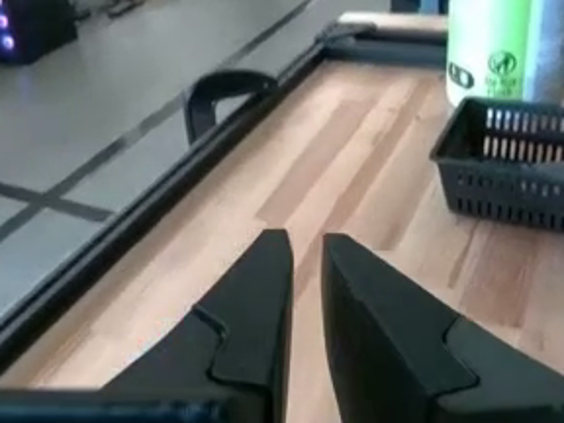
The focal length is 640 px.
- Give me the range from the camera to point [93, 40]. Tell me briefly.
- 3.69 metres, roughly.
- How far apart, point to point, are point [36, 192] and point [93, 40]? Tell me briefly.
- My estimate is 1.73 metres.
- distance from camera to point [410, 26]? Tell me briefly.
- Roughly 0.81 metres.
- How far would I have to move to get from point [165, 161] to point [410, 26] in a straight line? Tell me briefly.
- Around 1.69 metres, point to point.
